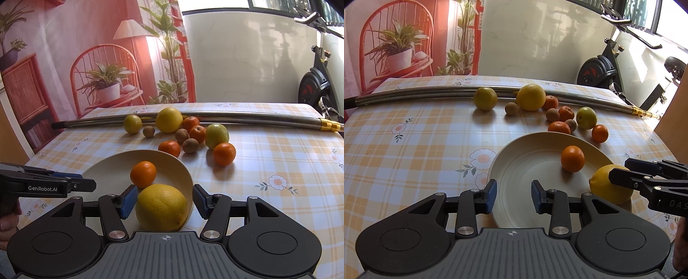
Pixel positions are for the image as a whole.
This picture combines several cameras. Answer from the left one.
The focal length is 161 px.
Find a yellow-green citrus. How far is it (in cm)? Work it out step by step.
Pixel: (217, 136)
Edges: (205, 140), (227, 129)
Apparent size = √((227 − 205)² + (140 − 129)²) = 25 px
Physical size ≈ 4.3 cm
Depth = focal length × physical size / apparent size = 161 × 4.3 / 25 = 27.7 cm
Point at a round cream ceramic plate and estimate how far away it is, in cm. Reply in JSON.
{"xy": [108, 174], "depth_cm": 27.3}
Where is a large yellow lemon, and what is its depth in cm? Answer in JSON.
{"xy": [161, 207], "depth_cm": 12.5}
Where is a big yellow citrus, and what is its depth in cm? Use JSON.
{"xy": [169, 119], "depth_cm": 34.0}
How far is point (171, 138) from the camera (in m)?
0.349
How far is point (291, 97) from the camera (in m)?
1.079
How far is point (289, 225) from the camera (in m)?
0.051
